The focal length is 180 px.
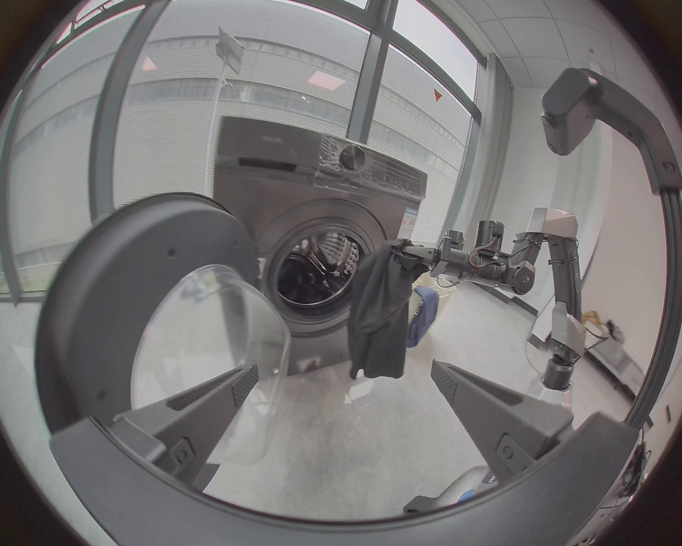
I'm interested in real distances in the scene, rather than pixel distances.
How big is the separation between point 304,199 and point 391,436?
2.676 ft

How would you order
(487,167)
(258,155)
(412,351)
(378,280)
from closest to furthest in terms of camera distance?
(258,155) < (378,280) < (412,351) < (487,167)

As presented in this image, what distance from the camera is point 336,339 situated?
682 mm

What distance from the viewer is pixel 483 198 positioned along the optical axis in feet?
5.318

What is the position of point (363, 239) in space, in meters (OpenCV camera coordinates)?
(0.067, -0.098, 0.528)

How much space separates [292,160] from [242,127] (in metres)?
0.121

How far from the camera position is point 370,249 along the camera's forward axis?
0.560 m

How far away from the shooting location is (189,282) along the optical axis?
160 mm

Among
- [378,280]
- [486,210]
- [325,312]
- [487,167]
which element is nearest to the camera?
[378,280]

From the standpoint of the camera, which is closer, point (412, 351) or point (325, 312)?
point (325, 312)

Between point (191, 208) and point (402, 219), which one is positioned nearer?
point (191, 208)

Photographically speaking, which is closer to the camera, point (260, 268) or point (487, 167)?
point (260, 268)

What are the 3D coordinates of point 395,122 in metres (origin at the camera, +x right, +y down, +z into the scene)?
(0.404, -1.120, 1.103)

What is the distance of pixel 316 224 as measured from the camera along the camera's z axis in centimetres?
44.5

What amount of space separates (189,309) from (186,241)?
0.072 metres

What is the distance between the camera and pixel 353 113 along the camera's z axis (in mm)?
938

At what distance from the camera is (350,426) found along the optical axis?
542 mm

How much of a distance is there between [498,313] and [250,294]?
228.1 cm

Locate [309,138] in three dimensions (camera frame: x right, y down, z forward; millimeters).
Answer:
(-65, -282, 334)

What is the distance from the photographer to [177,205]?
12.9 centimetres

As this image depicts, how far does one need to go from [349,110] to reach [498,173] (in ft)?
6.381

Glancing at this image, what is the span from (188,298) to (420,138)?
1.813 metres

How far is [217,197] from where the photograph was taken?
0.311 m
